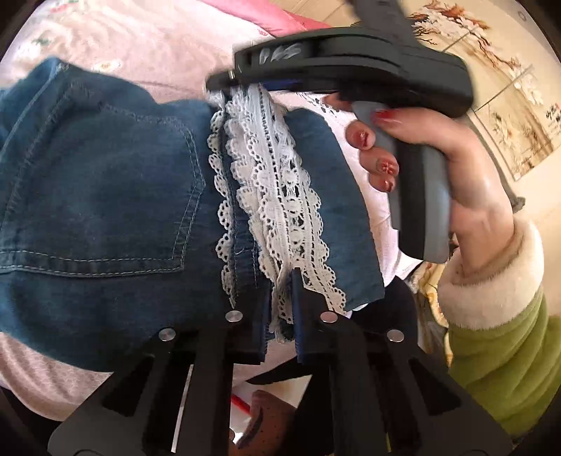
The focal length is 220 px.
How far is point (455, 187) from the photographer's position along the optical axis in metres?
0.10

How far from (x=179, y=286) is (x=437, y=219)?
0.15m

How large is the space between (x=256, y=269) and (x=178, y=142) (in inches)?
3.64

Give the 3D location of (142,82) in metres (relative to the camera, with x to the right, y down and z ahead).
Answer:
(-0.133, -0.137, 0.143)

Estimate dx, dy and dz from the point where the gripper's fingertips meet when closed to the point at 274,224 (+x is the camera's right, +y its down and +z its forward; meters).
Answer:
(-0.003, -0.034, 0.003)

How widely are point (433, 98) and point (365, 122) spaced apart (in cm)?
4.9

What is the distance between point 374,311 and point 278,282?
0.22m

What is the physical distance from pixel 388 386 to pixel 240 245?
10.3cm

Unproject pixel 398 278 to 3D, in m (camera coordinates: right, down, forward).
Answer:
(0.203, 0.093, 0.322)

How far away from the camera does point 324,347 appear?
66 millimetres

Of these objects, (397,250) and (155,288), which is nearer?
(155,288)

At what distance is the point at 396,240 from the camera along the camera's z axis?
0.33 meters

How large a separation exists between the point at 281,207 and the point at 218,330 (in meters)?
0.09

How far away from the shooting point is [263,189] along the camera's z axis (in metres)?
0.13

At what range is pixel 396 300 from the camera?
0.29m

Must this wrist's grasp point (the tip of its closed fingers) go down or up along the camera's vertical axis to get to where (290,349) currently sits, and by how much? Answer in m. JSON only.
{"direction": "down", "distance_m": 0.072}

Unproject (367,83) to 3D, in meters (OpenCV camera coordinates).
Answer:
(0.042, -0.068, 0.082)

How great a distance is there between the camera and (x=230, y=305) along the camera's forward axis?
109 mm

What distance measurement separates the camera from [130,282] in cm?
7.5

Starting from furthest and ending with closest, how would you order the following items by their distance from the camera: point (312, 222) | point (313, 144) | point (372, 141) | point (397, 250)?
point (397, 250) → point (313, 144) → point (312, 222) → point (372, 141)

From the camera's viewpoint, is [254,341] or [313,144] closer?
[254,341]

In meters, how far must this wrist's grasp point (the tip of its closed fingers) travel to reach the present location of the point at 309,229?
0.04

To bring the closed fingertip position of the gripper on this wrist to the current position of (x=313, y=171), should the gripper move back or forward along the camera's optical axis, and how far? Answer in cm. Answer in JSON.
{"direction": "forward", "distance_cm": 6.8}

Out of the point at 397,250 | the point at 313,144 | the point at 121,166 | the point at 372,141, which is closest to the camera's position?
the point at 121,166

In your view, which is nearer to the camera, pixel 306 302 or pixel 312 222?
pixel 306 302

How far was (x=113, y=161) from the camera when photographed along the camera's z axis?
0.290ft

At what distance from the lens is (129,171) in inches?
3.70
